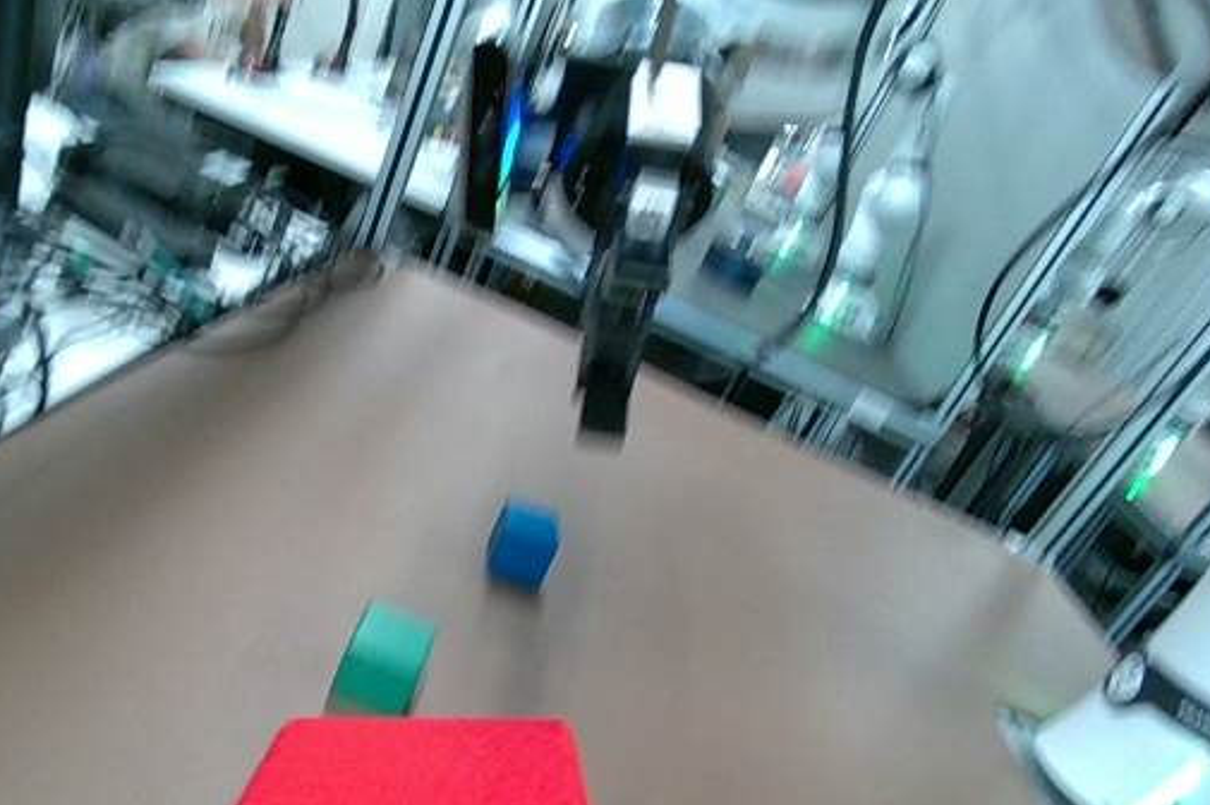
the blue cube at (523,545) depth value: 79 cm
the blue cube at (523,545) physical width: 6 cm
